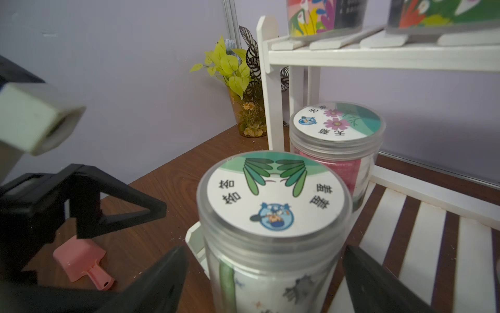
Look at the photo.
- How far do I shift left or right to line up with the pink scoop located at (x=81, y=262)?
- Left 12.8 in
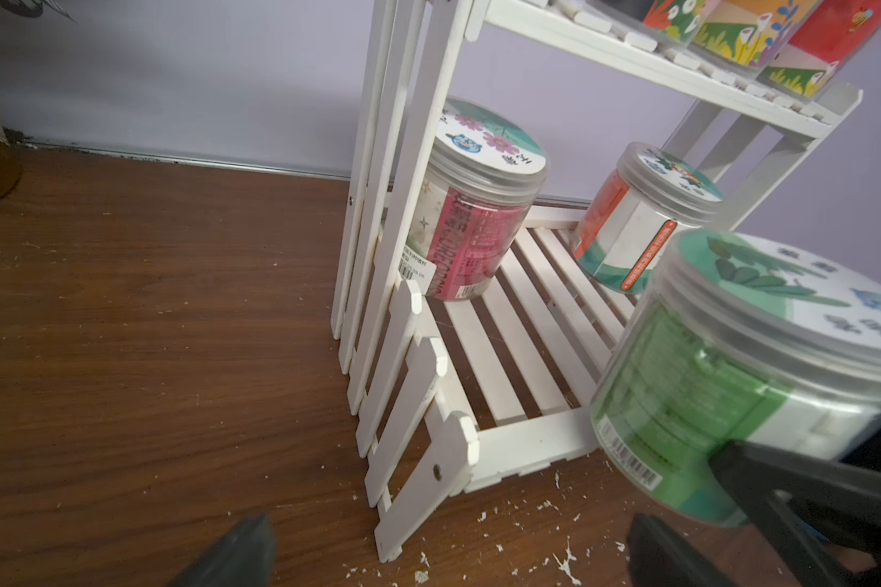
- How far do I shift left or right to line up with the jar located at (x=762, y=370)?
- Right 4.0 in
